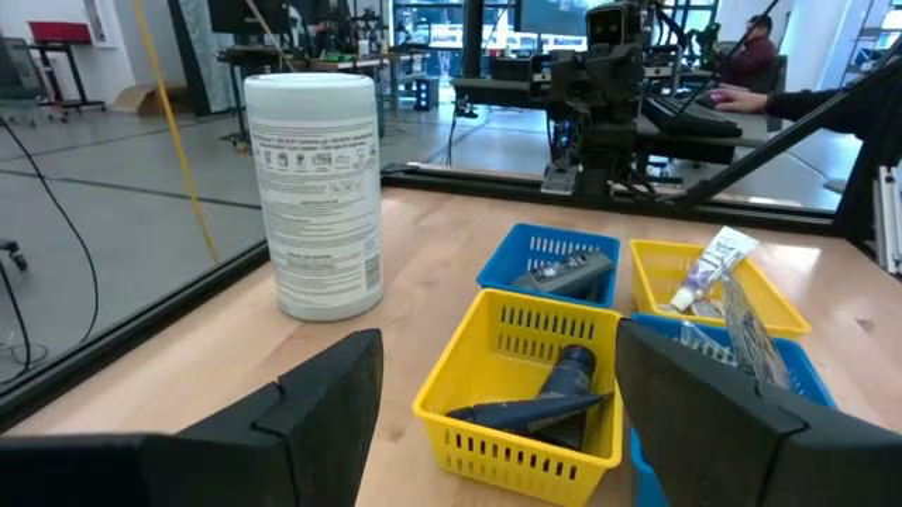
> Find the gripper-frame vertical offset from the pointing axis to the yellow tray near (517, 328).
Go 12.7 cm down.
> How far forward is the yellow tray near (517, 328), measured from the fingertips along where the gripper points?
Estimated 23.6 cm.
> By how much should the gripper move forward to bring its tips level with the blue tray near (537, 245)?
38.6 cm or so.
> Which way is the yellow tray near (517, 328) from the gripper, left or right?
Hmm, right.
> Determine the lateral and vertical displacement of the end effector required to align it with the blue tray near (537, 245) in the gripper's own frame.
Move the gripper 8.0 cm right and 10.5 cm down.
